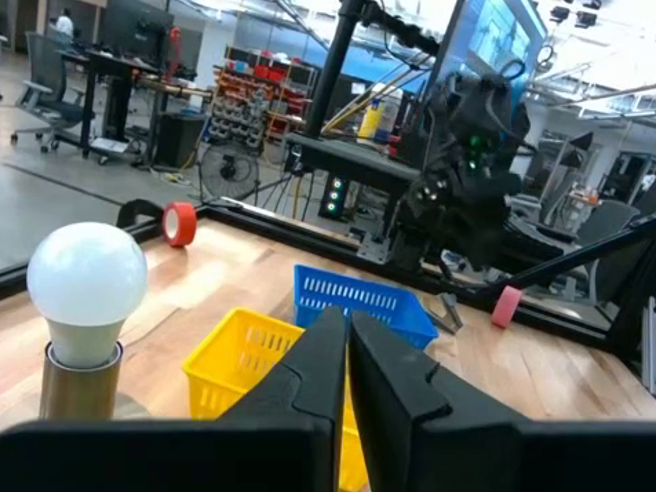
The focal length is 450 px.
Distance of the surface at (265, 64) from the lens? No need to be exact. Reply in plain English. The depth at the surface at (265, 64) is 124 in.
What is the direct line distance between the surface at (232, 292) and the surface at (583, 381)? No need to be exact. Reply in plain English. The distance from the surface at (232, 292) to the surface at (583, 381) is 19 in.
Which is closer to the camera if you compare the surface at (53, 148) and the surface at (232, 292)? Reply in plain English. Comparing how far the surface at (53, 148) and the surface at (232, 292) are from the camera, the nearer is the surface at (232, 292).
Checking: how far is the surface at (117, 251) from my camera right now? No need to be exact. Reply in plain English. From the viewpoint of this photo, the surface at (117, 251) is 8 in away.
